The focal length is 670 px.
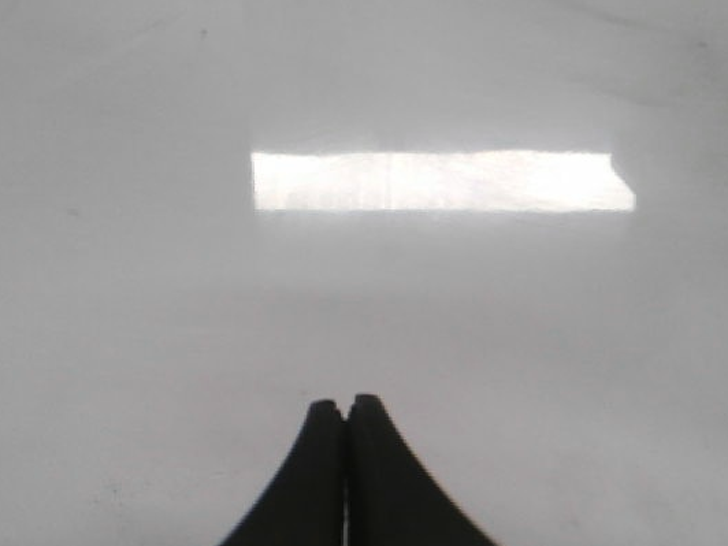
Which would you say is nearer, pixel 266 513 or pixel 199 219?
pixel 266 513

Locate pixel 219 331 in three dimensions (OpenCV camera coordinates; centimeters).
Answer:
(-4.0, 1.6, 18.4)

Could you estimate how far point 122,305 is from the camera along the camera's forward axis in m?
0.187

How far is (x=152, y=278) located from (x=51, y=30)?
91 millimetres

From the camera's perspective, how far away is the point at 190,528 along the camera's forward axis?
0.572 ft

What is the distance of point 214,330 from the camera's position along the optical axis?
0.184 metres

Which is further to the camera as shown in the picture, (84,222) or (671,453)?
(84,222)

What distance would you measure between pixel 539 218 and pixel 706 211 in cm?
4.4

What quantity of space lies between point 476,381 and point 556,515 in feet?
0.121

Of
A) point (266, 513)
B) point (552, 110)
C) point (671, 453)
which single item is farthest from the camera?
point (552, 110)

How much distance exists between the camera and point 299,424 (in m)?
0.179

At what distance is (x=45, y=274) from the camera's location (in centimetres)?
19.0

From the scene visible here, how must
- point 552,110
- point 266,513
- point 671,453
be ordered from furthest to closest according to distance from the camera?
point 552,110 → point 671,453 → point 266,513

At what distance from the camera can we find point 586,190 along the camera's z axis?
0.186 metres

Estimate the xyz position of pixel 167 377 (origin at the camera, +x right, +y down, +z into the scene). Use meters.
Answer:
(-0.054, 0.028, 0.182)

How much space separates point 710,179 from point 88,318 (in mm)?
175

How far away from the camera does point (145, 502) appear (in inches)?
6.95

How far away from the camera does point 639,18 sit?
0.196 meters

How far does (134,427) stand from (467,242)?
4.06 inches

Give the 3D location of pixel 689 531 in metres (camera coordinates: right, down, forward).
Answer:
(0.078, 0.062, 0.165)

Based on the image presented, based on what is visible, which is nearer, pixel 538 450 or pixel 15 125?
pixel 538 450

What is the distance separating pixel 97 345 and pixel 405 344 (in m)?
0.085

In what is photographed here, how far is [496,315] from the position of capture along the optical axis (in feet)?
0.592
